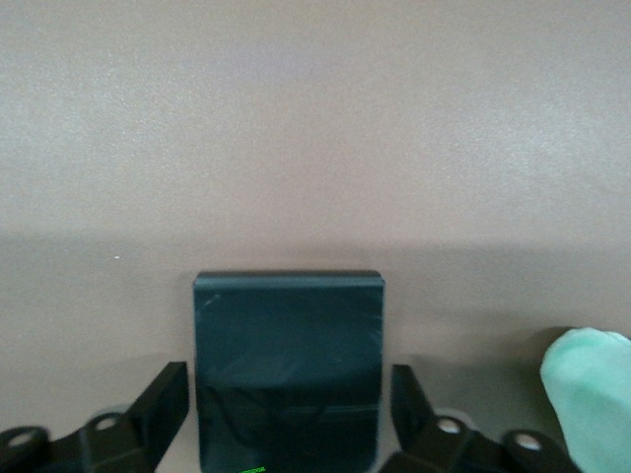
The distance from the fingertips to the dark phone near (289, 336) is 0.037 m.
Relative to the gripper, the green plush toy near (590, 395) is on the right.
